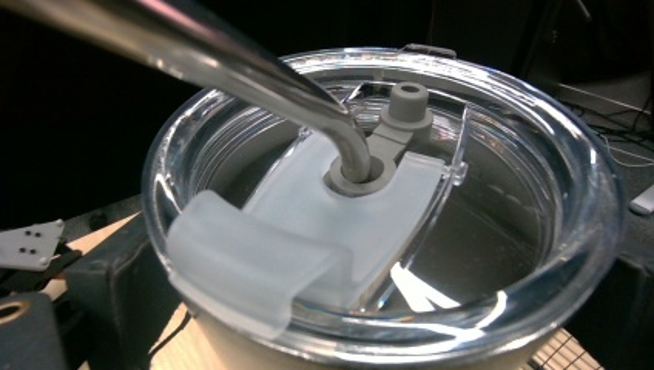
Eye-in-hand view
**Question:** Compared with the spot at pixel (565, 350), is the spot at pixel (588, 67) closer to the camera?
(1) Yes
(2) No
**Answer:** 2

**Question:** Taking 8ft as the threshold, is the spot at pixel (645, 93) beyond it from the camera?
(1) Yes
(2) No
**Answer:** 2

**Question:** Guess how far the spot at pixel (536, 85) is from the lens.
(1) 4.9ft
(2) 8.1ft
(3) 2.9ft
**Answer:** 1

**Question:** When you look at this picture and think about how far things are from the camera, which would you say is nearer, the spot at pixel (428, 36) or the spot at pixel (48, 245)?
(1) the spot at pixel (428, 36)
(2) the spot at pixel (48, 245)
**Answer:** 2

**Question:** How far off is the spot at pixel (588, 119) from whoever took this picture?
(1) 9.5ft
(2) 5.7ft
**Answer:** 2

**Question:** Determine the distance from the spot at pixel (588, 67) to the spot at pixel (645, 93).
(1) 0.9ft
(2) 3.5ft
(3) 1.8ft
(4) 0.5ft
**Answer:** 1

